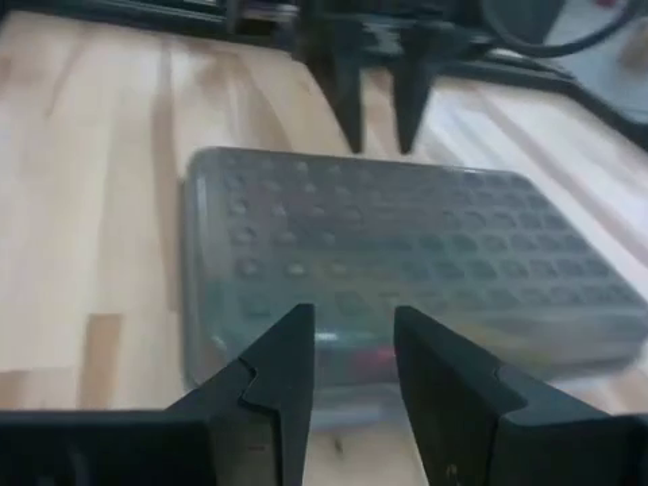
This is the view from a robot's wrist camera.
- d_depth(point column 404, row 66, point column 112, row 350): 4 in
- depth order the box at column 407, row 250 vs point column 632, row 258 - farther: Point column 632, row 258
- point column 641, row 134 depth: 23 in
- distance between the box at column 407, row 250 and point column 632, row 258: 11 in
- range to point column 211, row 83: 16 in
- estimated depth of point column 43, row 47: 15 in
